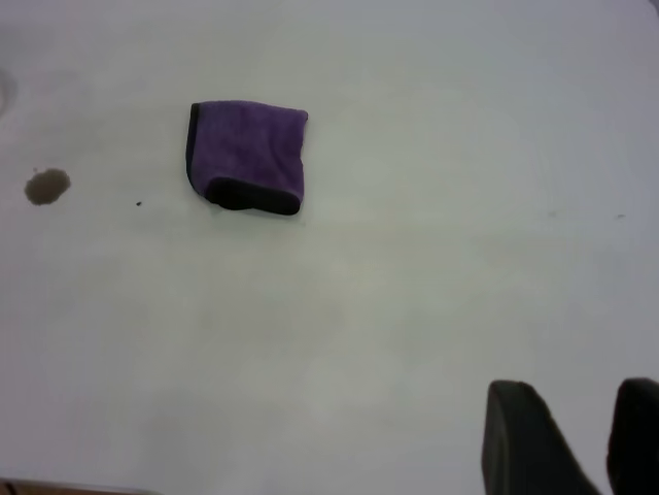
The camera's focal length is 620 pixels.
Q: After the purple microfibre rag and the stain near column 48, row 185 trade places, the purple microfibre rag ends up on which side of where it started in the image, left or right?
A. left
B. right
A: A.
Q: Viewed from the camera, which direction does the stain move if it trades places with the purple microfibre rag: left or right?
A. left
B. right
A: B.
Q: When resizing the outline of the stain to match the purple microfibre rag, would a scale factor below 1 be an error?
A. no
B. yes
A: B.
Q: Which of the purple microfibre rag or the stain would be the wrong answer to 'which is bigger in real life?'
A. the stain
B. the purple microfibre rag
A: A.
